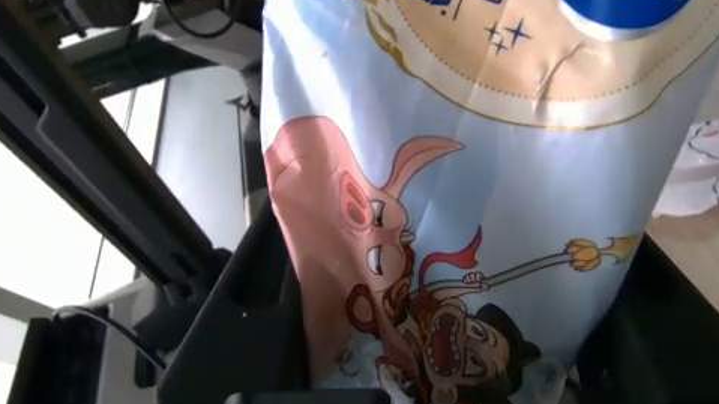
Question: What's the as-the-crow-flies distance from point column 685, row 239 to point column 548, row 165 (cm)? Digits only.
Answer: 47.6

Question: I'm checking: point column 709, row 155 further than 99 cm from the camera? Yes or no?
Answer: No

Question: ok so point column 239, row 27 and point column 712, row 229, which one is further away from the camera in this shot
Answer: point column 239, row 27

